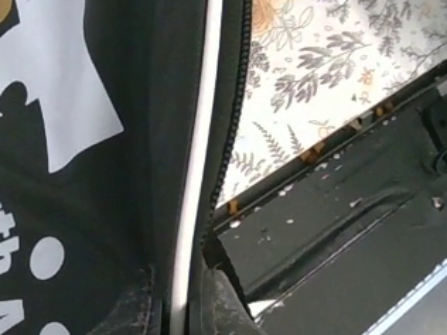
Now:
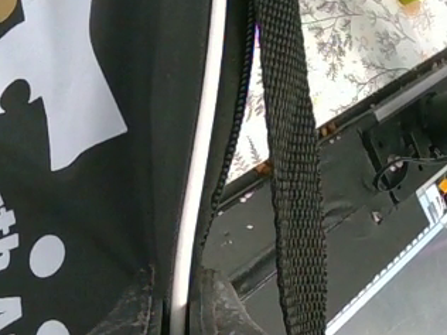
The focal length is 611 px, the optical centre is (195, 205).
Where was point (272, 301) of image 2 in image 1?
[314, 298]
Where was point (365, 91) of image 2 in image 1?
[427, 64]
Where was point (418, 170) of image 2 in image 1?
out of view
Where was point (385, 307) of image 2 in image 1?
out of view
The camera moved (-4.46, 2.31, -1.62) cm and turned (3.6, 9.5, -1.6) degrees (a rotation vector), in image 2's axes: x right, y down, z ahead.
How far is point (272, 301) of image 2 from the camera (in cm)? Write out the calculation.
Same point in image 1: (314, 298)
Lens distortion: small
Corrected for the turn = (314, 298) rotated by (-3.6, -9.5, 1.6) degrees = (209, 338)
Shift in x = 209 - 272 = -63 px
Pixels from centre = 209 - 195 = 14 px
Depth = (focal length * move right - pixels from centre * move ahead) / shift = (611 * (-4.46) - 14 * (-1.62)) / (-63) = (-2725.06 - (-22.68)) / (-63) = -2702.38 / (-63) = 42.9 cm
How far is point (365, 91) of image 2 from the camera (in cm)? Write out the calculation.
Same point in image 1: (427, 64)
Lens distortion: small
Corrected for the turn = (427, 64) rotated by (-3.6, -9.5, 1.6) degrees = (318, 114)
Shift in x = 318 - 365 = -47 px
Pixels from centre = 318 - 195 = 123 px
Depth = (focal length * move right - pixels from centre * move ahead) / shift = (611 * (-4.46) - 123 * (-1.62)) / (-47) = (-2725.06 - (-199.26)) / (-47) = -2525.8 / (-47) = 53.7 cm
